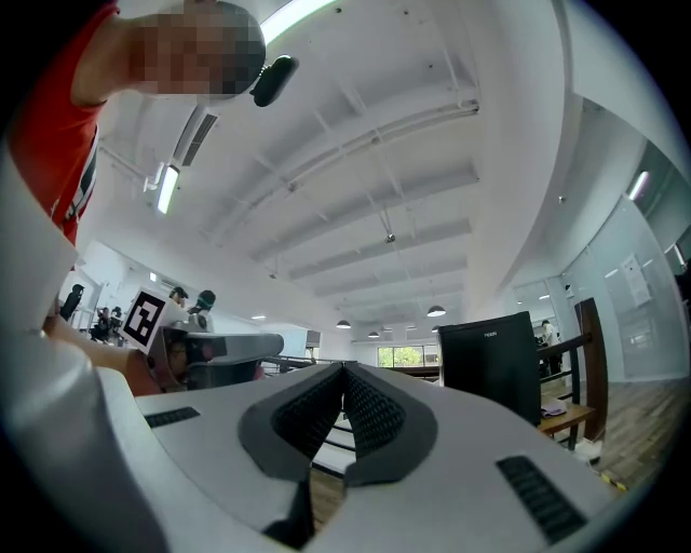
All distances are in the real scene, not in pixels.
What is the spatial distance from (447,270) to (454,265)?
27.2 cm

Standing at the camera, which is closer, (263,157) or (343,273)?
(263,157)

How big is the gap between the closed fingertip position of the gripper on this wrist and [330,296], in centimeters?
647.2

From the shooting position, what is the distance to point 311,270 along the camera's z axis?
17.446 feet

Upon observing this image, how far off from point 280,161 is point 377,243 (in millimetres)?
2925

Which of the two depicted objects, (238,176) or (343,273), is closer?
(238,176)

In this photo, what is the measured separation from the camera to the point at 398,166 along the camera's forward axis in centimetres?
228.4

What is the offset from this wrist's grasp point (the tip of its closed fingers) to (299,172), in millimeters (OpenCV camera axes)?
(-698, -1658, 2069)

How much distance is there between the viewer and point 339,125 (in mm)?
1666

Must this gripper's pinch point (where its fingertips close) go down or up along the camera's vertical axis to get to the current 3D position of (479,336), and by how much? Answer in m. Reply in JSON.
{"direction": "down", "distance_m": 0.187}

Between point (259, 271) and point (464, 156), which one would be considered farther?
point (259, 271)

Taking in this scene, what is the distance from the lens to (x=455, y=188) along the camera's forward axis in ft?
7.714

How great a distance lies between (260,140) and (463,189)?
3.512 meters

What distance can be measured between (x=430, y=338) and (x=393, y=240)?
19.654 feet

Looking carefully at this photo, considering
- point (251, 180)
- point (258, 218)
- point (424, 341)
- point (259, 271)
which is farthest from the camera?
point (424, 341)

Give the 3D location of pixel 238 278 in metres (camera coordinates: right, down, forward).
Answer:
(-3.675, -0.003, 4.977)

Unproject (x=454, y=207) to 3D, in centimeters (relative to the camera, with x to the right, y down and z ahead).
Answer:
(226.8, -148.1, 292.6)

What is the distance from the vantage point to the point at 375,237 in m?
3.947

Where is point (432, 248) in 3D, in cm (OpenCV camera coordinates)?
(235.1, -79.8, 412.6)

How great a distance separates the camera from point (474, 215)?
284.1 cm

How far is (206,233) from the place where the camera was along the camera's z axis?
3329mm

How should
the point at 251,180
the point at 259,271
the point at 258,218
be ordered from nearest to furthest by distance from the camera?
1. the point at 251,180
2. the point at 258,218
3. the point at 259,271

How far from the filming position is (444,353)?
60.0cm

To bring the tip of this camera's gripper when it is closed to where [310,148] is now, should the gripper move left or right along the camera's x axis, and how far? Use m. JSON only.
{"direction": "left", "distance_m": 0.496}

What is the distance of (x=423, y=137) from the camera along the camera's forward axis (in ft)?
5.869

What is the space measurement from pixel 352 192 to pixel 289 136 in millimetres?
1412

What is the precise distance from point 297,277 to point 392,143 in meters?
4.764
